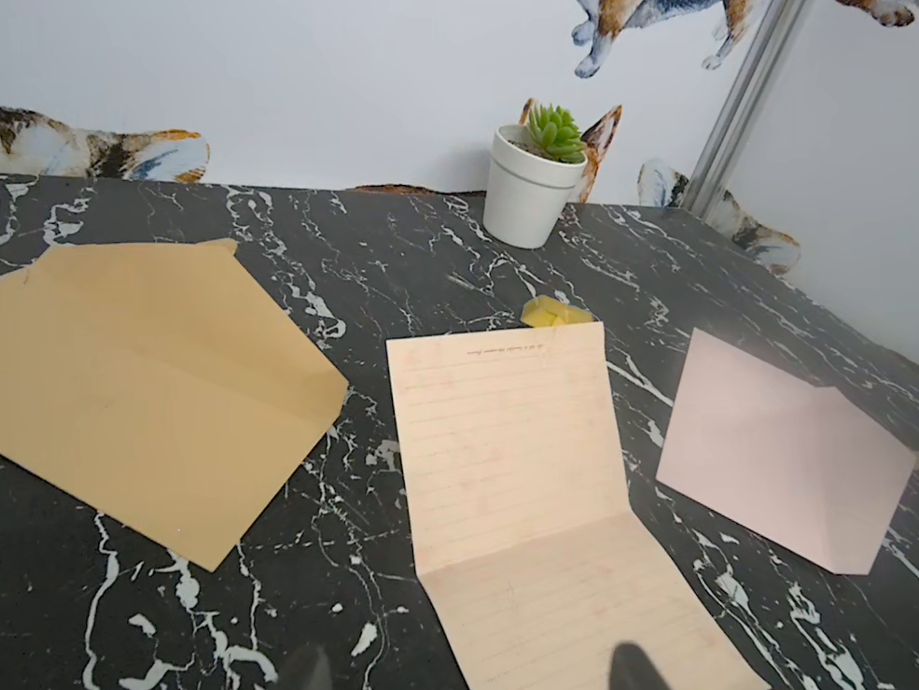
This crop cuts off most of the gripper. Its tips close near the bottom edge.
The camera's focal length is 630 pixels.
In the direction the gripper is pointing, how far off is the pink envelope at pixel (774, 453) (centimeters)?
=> about 29.5 cm
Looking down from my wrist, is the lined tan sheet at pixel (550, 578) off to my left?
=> no
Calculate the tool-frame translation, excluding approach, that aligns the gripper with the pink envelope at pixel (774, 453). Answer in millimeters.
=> 214 mm to the right, 188 mm down
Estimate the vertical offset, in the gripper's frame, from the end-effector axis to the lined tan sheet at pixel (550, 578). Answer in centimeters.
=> 15.3 cm down
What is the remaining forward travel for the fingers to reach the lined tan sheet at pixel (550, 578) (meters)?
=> about 0.158 m
